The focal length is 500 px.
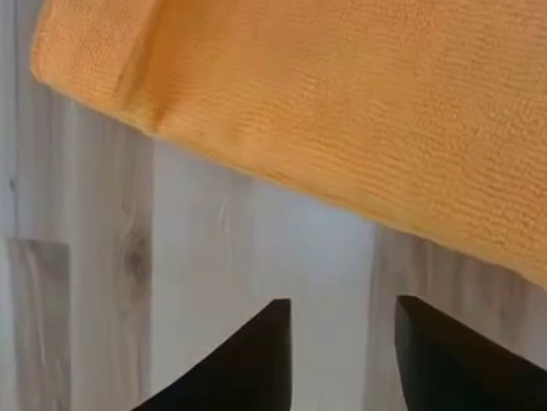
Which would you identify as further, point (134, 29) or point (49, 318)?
point (49, 318)

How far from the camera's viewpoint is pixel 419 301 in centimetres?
9.9

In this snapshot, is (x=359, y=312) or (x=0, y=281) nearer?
(x=359, y=312)

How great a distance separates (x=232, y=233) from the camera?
0.594ft

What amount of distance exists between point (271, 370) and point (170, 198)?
5.01 inches

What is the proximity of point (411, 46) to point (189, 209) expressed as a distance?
0.10 meters

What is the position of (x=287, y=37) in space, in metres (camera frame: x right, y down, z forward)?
(0.005, -0.053, 0.161)

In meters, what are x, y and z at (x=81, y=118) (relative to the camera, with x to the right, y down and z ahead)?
(-0.079, -0.035, 0.210)

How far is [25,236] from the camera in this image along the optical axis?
0.23 metres

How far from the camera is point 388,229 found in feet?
0.52

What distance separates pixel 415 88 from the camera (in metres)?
0.14

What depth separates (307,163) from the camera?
0.15m

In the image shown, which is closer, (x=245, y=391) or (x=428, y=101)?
(x=245, y=391)

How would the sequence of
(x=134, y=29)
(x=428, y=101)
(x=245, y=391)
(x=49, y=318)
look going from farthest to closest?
(x=49, y=318)
(x=134, y=29)
(x=428, y=101)
(x=245, y=391)

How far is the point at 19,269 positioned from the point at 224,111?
13.2cm

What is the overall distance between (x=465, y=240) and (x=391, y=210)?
0.02m

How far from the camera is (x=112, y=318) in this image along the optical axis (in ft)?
0.68

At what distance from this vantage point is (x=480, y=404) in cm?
6.3

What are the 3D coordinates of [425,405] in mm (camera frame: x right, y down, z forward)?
(27, 35, 85)

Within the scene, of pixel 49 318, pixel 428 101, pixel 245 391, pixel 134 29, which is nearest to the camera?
pixel 245 391

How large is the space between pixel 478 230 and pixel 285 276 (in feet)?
0.23

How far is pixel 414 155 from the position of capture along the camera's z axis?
13.7cm

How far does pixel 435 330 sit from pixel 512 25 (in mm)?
90
